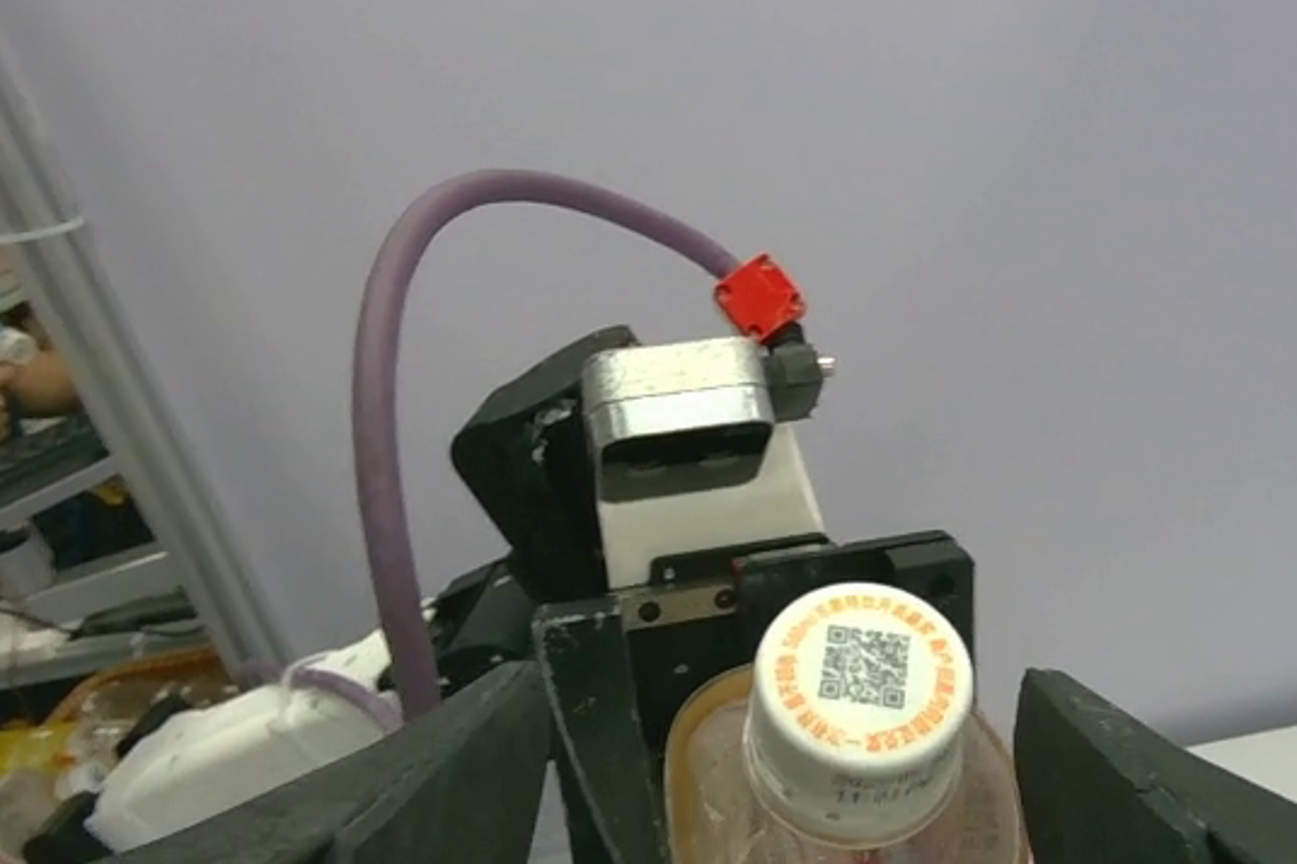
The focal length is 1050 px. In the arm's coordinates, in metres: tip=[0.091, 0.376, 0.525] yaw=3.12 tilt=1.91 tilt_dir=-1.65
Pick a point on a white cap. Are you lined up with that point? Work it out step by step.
White cap: at (862, 671)
Where the gripper would land, going straight down: (779, 683)
Offset right in the image: about 0.012 m
Offset up in the image: about -0.007 m
Image right, in the arm's axes = (cos(yaw), sin(yaw)) = (cos(3.12), sin(3.12)) = (-1.000, 0.022)
Image up, in the arm's axes = (-sin(yaw), cos(yaw)) = (-0.022, -1.000)
Move = offset right * image right + offset up * image up = 0.012 * (-1.000, 0.022) + (-0.007) * (-0.022, -1.000) = (-0.012, 0.007) m
Target = tip + move = (0.091, 0.376) + (-0.012, 0.007) = (0.079, 0.383) m
Distance to move = sqrt((-0.012)^2 + 0.007^2) = 0.014 m
Lined up (within 0.02 m)? 0.014 < 0.02, so yes
